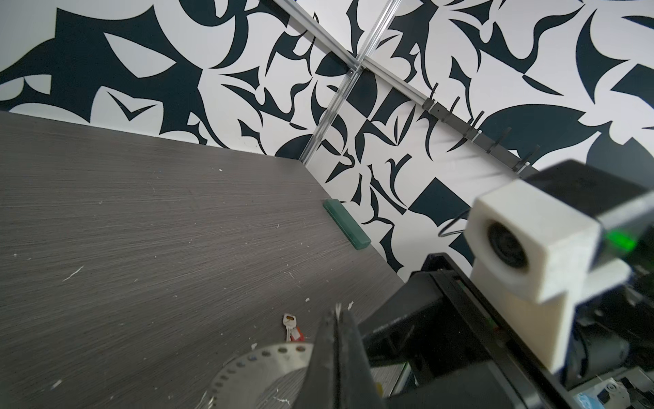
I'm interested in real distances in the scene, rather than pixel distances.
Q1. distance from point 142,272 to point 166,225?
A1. 94 mm.

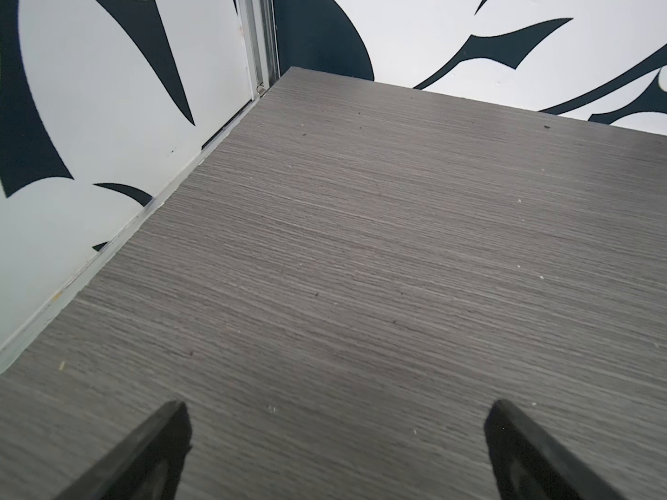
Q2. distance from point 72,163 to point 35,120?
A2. 35 mm.

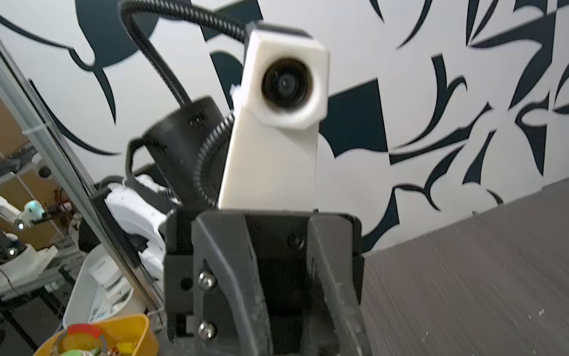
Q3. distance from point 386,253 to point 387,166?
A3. 165 mm.

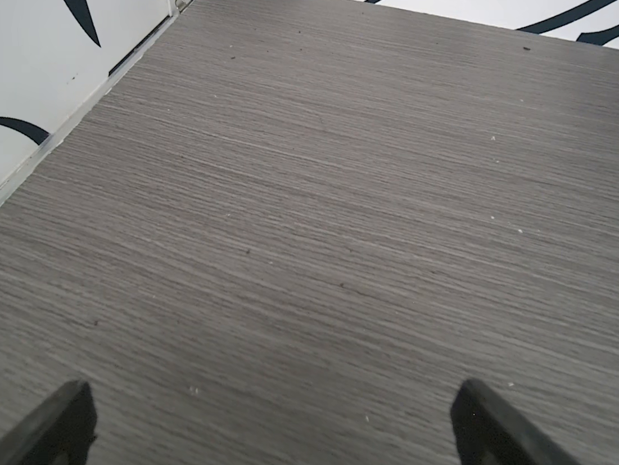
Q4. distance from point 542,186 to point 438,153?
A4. 63 mm.

